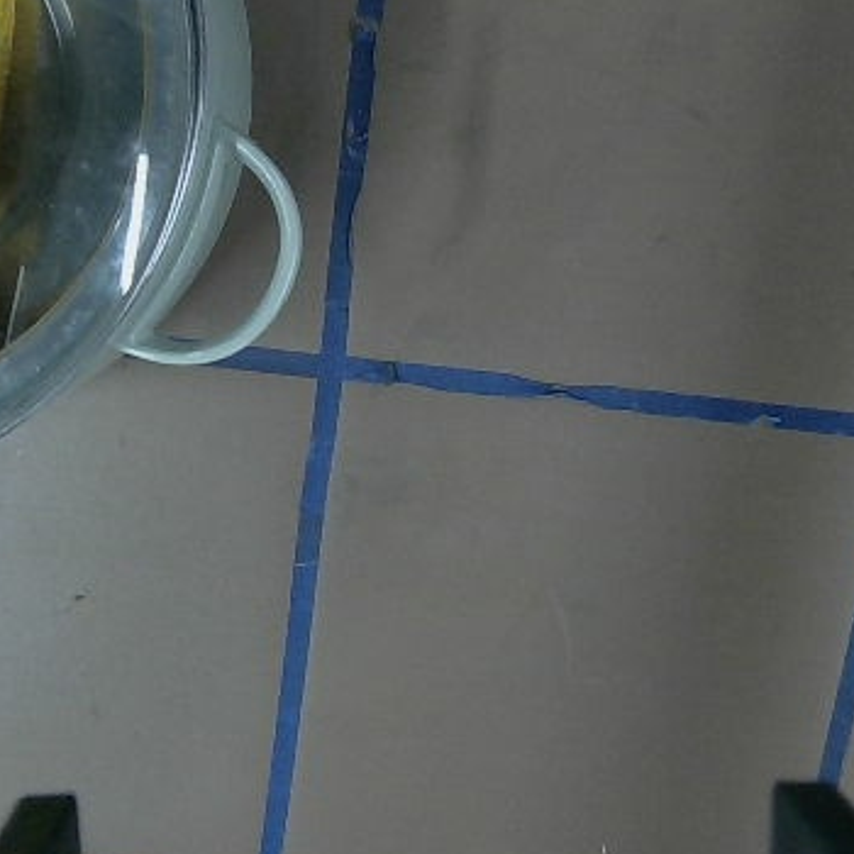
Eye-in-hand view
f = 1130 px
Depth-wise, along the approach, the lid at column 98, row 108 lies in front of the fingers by 0.24 m.
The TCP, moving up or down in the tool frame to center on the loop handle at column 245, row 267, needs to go 0.08 m up.
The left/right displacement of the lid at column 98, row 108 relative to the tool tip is 0.09 m to the left.
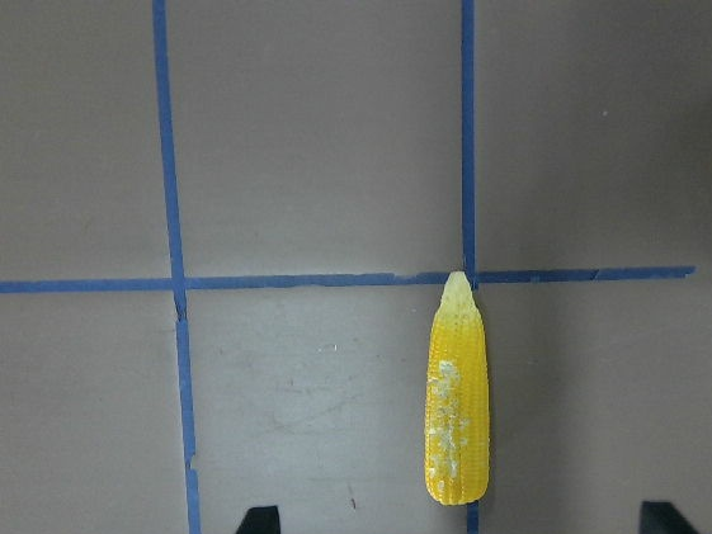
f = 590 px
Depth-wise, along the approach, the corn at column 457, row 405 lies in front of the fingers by 0.24 m.
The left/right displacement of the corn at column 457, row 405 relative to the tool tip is 0.02 m to the right.
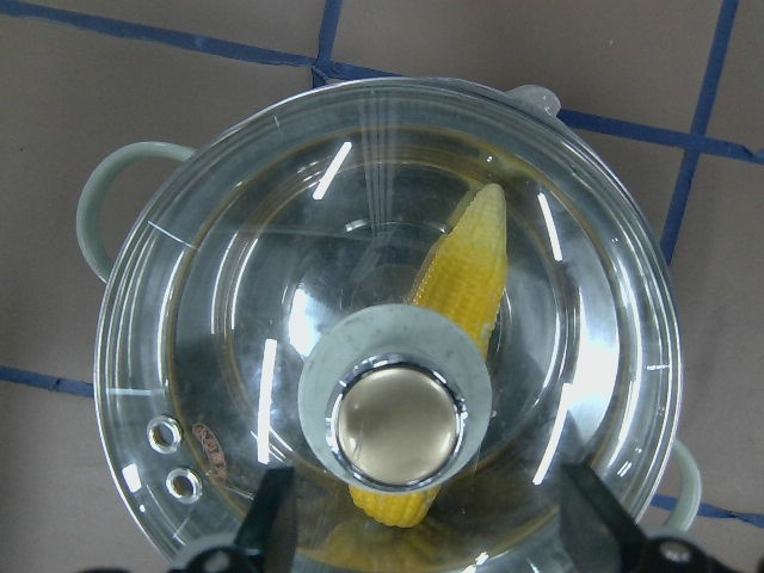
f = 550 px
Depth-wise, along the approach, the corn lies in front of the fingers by 0.12 m.
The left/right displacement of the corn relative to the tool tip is 0.03 m to the right.
